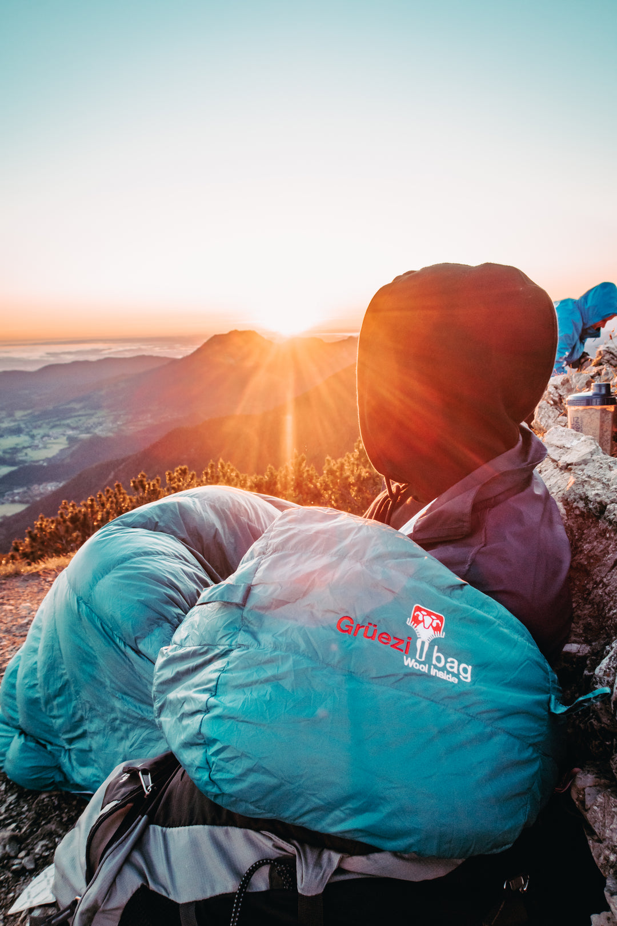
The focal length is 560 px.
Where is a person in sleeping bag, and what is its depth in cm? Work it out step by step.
Location: (468, 433)
Edge pixels: (427, 267), (551, 661)
Size in pixels = √((551 - 427)² + (661 - 267)²) = 413 px
Physical size ≈ 54.8 cm
Depth = focal length · physical size / size in pixels = 560 · 54.8 / 413 = 74.3 cm
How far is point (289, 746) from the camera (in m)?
0.53
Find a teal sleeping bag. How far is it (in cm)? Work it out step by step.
Location: (361, 694)
Edge pixels: (181, 625), (556, 770)
Size in pixels = √((556 - 181)² + (770 - 625)²) = 402 px
Physical size ≈ 39.9 cm
Depth = focal length · physical size / size in pixels = 560 · 39.9 / 402 = 55.6 cm
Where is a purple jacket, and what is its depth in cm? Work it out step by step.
Location: (505, 540)
Edge pixels: (470, 473), (561, 649)
Size in pixels = √((561 - 470)² + (649 - 473)²) = 198 px
Physical size ≈ 24.6 cm
Depth = focal length · physical size / size in pixels = 560 · 24.6 / 198 = 69.6 cm
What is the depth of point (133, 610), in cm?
79.5
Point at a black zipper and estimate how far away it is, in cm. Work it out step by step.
Location: (131, 797)
Edge pixels: (86, 883), (170, 753)
Size in pixels = √((170 - 86)² + (883 - 753)²) = 155 px
Physical size ≈ 17.9 cm
Depth = focal length · physical size / size in pixels = 560 · 17.9 / 155 = 64.7 cm
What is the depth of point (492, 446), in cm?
75.9
